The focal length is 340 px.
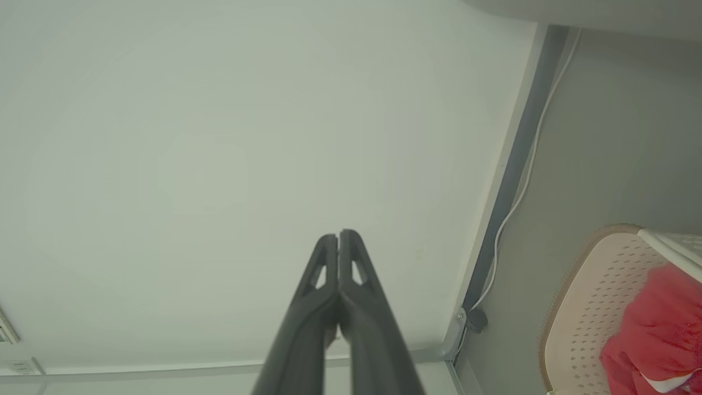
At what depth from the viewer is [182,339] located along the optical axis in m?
0.904

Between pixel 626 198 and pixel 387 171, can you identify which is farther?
pixel 387 171

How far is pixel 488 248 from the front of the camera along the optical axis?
0.903m

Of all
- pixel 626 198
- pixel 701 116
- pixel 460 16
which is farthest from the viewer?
pixel 460 16

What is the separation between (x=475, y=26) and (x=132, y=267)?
2.950ft

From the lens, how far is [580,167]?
25.47 inches

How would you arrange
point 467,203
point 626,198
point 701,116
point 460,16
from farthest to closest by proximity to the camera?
point 467,203
point 460,16
point 626,198
point 701,116

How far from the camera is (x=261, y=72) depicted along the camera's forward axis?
0.635 metres

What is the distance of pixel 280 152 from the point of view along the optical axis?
0.711 m

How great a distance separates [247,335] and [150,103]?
2.104 feet

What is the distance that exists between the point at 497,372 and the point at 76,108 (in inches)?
44.22

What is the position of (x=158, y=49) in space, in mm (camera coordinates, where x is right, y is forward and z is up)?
(-334, 588, 257)

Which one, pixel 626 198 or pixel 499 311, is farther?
pixel 499 311

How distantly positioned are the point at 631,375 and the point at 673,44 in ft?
1.484

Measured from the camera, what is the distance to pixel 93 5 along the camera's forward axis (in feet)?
1.775

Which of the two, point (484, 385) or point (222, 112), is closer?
point (222, 112)

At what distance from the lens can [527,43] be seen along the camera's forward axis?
69.5 cm

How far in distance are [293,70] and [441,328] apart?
83.5cm

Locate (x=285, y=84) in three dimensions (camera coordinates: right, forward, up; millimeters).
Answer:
(-125, 653, 213)

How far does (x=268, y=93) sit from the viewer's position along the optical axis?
0.654 meters

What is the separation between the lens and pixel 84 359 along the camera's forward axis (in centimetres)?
89.2

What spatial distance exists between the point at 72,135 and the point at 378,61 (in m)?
0.599

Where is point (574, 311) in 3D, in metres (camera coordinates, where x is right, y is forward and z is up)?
(0.314, 0.487, -0.161)
